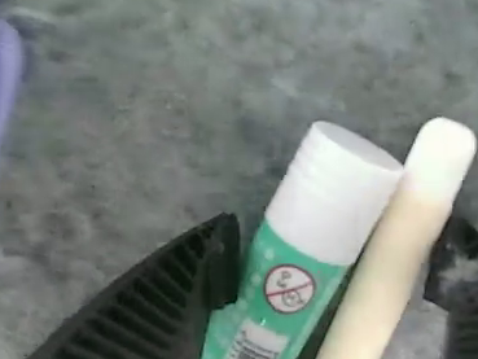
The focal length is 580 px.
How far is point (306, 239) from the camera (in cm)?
11.1
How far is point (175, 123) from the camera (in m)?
0.129
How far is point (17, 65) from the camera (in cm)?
13.3
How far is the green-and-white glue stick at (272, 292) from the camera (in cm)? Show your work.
Real size ≈ 1.8 cm
Edges: (242, 277), (320, 318)
Size in pixels = √((320 − 242)² + (318 − 277)²) = 88 px
Depth = focal length × real size / size in pixels = 580 × 1.8 / 88 = 11.9 cm
